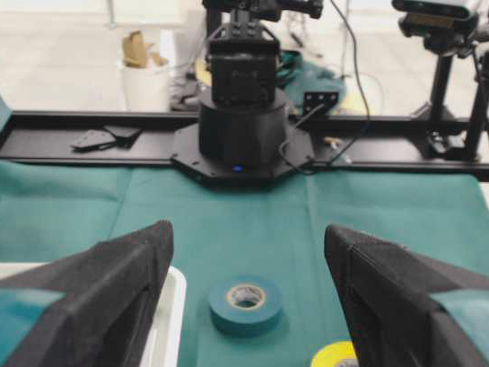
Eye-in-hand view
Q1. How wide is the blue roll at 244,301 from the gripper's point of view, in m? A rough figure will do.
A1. 0.07 metres

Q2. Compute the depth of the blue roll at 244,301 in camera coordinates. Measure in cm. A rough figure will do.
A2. 56 centimetres

